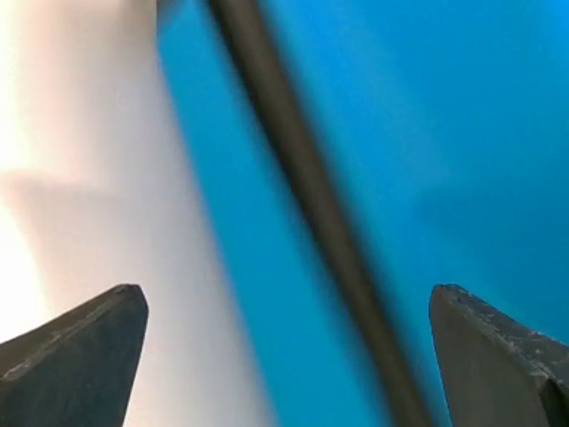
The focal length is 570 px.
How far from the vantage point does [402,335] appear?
0.558 ft

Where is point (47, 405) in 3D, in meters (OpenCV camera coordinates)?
(-0.039, 0.032, 0.095)

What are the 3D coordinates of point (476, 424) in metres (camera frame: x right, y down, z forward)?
(0.037, 0.041, 0.109)

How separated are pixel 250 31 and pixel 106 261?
0.429 ft

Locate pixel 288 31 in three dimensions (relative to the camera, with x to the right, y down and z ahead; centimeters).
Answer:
(0.2, -6.0, 19.0)

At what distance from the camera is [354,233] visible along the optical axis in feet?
0.586

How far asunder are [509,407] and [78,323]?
3.17 inches

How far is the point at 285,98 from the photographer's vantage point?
19.1 cm

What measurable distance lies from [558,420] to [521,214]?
80 millimetres

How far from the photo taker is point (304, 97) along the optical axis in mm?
188

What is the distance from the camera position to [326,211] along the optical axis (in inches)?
7.15

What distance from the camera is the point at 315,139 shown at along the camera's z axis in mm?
186

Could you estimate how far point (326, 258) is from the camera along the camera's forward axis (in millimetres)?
181

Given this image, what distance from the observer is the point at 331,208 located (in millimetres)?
181

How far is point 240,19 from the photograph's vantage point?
0.199m
